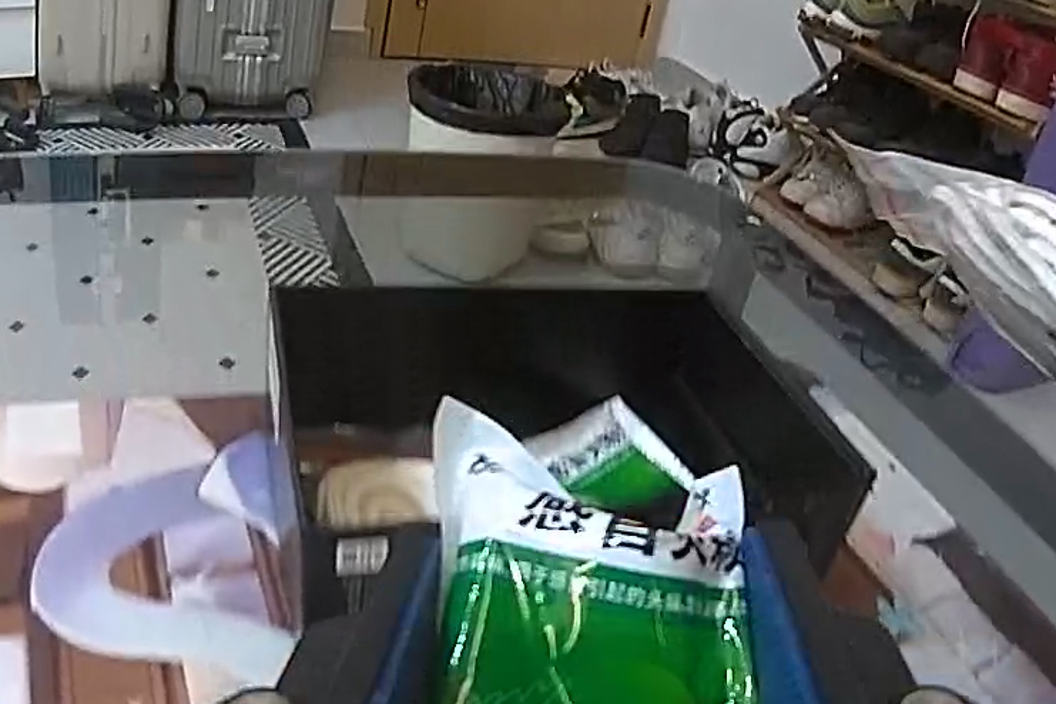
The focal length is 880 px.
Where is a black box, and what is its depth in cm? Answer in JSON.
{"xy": [371, 359], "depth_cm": 28.7}
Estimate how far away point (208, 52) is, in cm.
154.4
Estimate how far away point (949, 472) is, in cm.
40.2
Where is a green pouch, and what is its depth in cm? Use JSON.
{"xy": [592, 694], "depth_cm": 10.4}
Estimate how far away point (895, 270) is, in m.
1.538
